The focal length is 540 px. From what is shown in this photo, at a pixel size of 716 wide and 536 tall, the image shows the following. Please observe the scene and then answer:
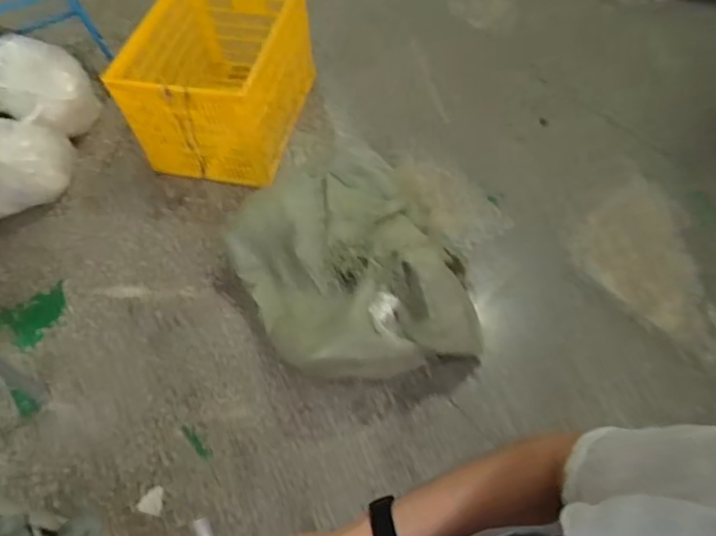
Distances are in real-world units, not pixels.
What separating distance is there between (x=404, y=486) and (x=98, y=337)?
1.021m

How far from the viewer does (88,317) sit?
1713 mm

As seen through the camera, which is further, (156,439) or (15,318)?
(15,318)

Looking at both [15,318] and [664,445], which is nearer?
[664,445]

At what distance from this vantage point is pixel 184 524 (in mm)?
1343

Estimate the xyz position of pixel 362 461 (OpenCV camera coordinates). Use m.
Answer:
(0.012, 0.506, 1.417)

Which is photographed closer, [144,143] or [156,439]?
[156,439]

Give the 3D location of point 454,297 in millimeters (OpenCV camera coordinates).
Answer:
(265, 82, 1482)

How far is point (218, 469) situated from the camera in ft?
4.630

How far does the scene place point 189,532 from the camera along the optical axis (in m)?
1.338

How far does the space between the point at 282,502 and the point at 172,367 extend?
523 mm

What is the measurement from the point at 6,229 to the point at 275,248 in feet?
3.540

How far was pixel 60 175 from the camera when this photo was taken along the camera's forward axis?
1.973 meters

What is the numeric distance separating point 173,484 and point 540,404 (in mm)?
990

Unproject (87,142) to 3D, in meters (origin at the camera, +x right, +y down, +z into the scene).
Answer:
(-1.082, -0.503, 2.169)

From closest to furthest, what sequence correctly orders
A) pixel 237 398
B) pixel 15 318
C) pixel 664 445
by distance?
pixel 664 445 < pixel 237 398 < pixel 15 318

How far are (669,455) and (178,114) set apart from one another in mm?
1764

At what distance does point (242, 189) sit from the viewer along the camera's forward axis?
79.16 inches

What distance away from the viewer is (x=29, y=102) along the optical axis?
2.039m

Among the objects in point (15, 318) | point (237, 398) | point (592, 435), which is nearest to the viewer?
point (592, 435)

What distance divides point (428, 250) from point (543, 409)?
0.530 meters

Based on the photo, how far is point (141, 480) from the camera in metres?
1.420

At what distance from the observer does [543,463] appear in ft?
1.415
